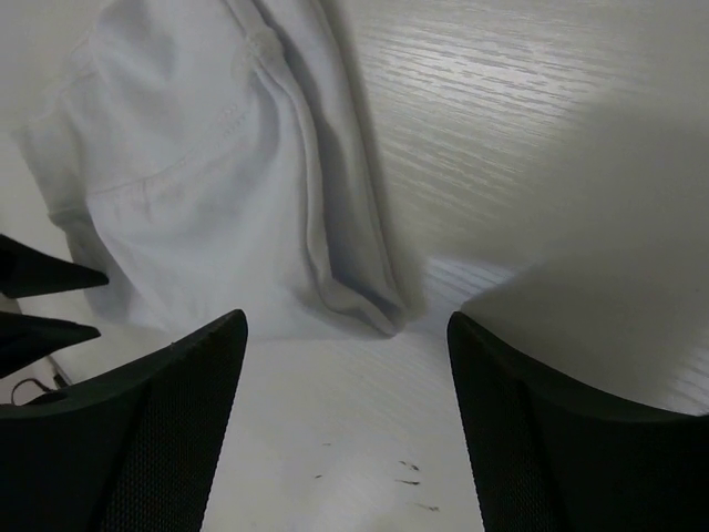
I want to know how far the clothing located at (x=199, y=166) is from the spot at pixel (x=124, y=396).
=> 5.5 inches
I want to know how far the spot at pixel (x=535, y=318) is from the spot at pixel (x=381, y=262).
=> 2.2 inches
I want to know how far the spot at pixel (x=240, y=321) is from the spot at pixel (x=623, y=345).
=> 4.5 inches
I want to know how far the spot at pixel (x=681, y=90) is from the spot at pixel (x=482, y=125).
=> 1.7 inches
